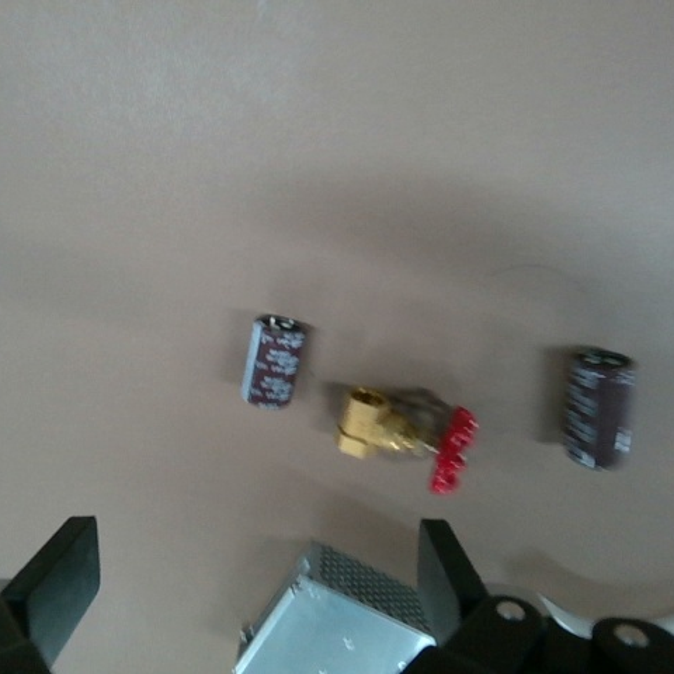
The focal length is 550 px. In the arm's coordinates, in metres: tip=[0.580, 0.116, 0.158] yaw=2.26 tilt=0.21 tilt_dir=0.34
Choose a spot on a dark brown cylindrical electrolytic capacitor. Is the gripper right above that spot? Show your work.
Dark brown cylindrical electrolytic capacitor: at (601, 375)
Going straight down, the gripper lands at: (292, 380)
Error right in the picture ≈ 0.166 m
Error up in the picture ≈ 0.005 m
Picture right, in the arm's axes = (cos(yaw), sin(yaw)) = (cos(2.26), sin(2.26)) = (-0.636, 0.772)
Picture up, in the arm's axes = (-sin(yaw), cos(yaw)) = (-0.772, -0.636)
Move = error right × picture right + error up × picture up = 0.166 × (-0.636, 0.772) + 0.005 × (-0.772, -0.636) = (-0.109, 0.125) m
Target = tip + move = (0.580, 0.116) + (-0.109, 0.125) = (0.471, 0.241) m
Length of the move = √((-0.109)² + 0.125²) = 0.166 m
Lined up (within 0.02 m)? 0.166 ≥ 0.02, so no
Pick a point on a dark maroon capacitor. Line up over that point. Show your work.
Dark maroon capacitor: at (277, 337)
Going straight down, the gripper lands at: (292, 380)
Error right in the picture ≈ -0.007 m
Error up in the picture ≈ 0.026 m
Picture right, in the arm's axes = (cos(yaw), sin(yaw)) = (cos(2.26), sin(2.26)) = (-0.636, 0.772)
Picture up, in the arm's axes = (-sin(yaw), cos(yaw)) = (-0.772, -0.636)
Move = error right × picture right + error up × picture up = -0.007 × (-0.636, 0.772) + 0.026 × (-0.772, -0.636) = (-0.016, -0.022) m
Target = tip + move = (0.580, 0.116) + (-0.016, -0.022) = (0.564, 0.094) m
Length of the move = √((-0.016)² + (-0.022)²) = 0.027 m
Lined up before the move (within 0.02 m)? 0.027 ≥ 0.02, so no
